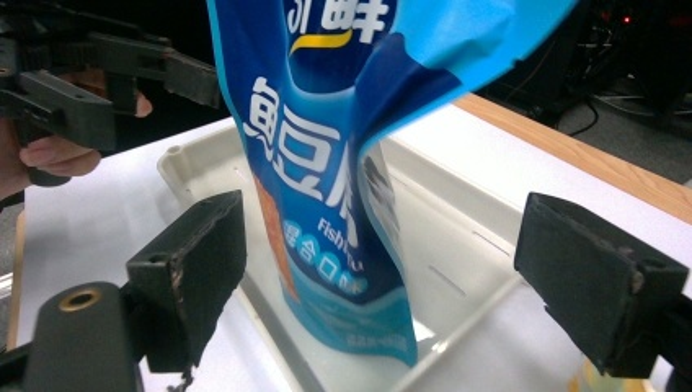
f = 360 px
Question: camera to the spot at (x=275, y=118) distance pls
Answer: 155 millimetres

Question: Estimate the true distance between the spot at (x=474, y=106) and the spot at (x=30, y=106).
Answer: 470 millimetres

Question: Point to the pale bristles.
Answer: Pale bristles not visible

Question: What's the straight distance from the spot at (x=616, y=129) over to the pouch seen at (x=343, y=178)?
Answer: 1773 millimetres

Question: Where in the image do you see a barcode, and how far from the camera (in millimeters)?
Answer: Not in view

